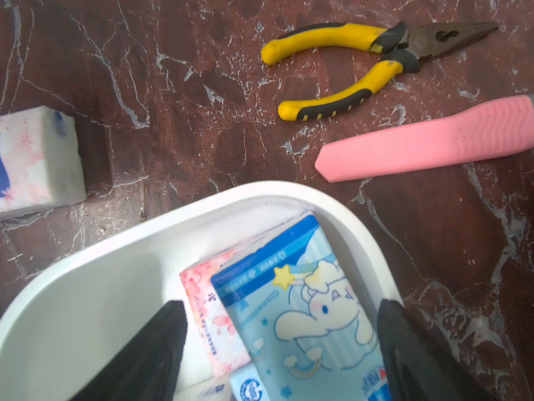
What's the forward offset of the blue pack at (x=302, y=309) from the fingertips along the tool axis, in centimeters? 1 centimeter.
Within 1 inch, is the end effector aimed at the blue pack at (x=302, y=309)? Yes.
